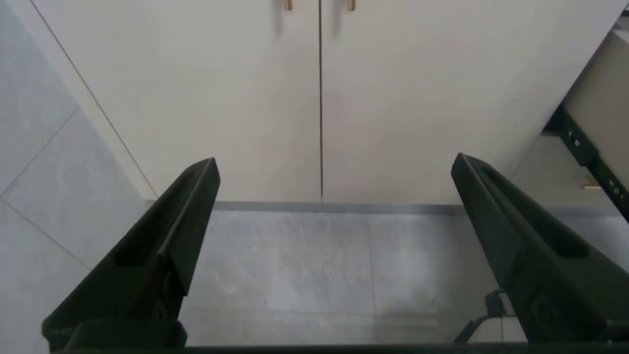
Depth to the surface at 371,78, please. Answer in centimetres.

53.2 centimetres.

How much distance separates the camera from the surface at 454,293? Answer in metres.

0.778 metres.

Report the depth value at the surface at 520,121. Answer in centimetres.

59.2 centimetres.

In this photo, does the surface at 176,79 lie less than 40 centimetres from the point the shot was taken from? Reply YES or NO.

NO.

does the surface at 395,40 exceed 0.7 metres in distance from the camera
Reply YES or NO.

NO.

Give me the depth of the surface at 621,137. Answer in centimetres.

45.8 centimetres.

